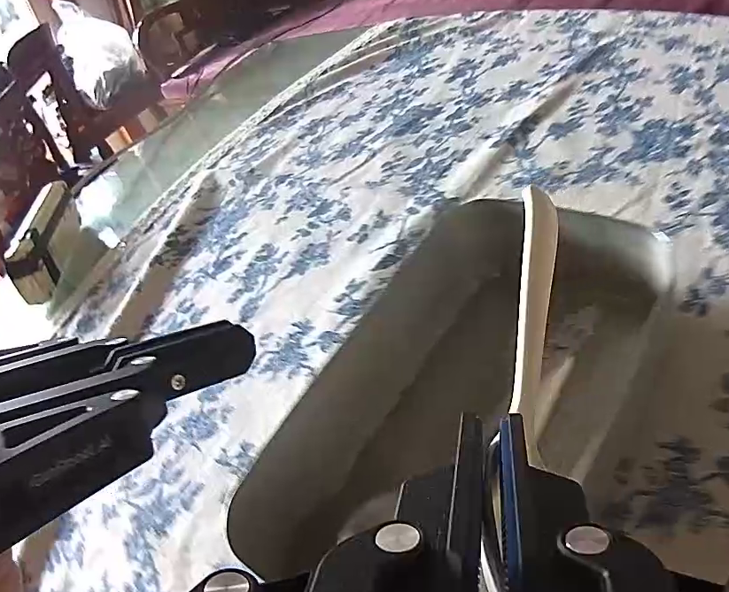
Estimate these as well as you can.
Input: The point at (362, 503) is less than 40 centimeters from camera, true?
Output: Yes.
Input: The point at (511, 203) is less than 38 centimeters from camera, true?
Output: Yes.
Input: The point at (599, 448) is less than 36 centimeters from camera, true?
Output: Yes.
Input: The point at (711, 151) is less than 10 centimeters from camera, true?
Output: No.
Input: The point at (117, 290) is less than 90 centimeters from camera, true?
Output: Yes.
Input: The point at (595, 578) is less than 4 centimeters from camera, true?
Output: No.
